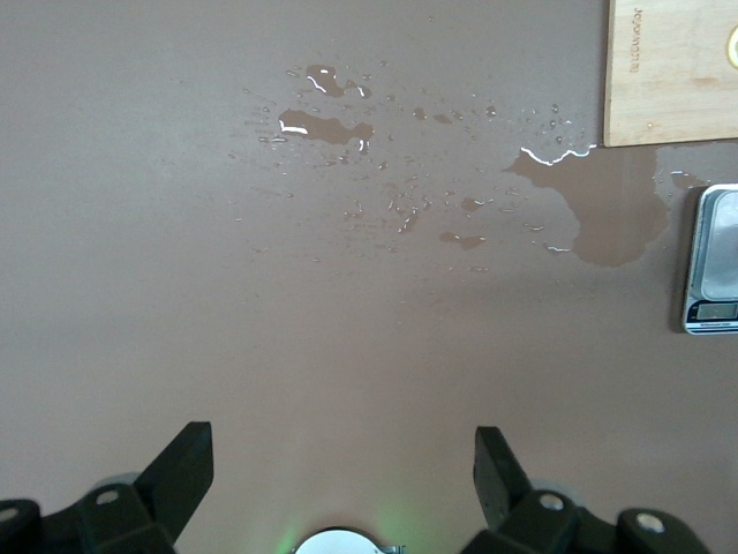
### Quick one: the spot at (346,69) or the spot at (620,327), which is farther out from the camera?
The spot at (620,327), I'd say.

### distance from camera to the spot at (716,118)? Round it.
Looks like 55 centimeters.

### Estimate depth: the spot at (529,164). Round it.
57 centimeters, roughly.

### Let me know the depth of the spot at (263,85). Round it.
Depth: 54 centimeters.

### Length of the straight line joining the spot at (346,69) and the spot at (716,118)? Round it.
About 46 centimeters apart.

### What is the depth value of the spot at (609,320)? Round it.
63 centimeters or so.

### I want to know how far the spot at (211,85) is from the camera. Round it.
It's roughly 54 centimeters from the lens.

### How far would I have to move to get from the spot at (529,164) to the spot at (620,327) in a straight line? Round it.
It's about 27 centimeters.

